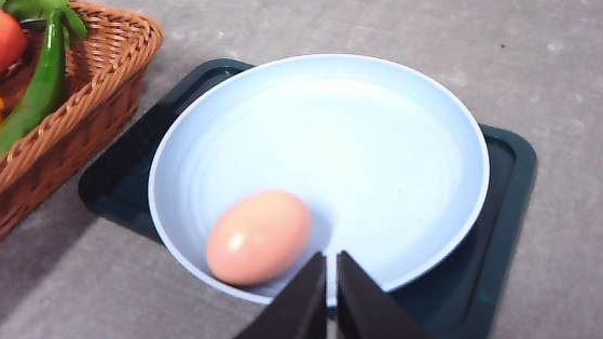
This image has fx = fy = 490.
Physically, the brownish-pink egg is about 59 mm in length.
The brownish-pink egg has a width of 42 mm.
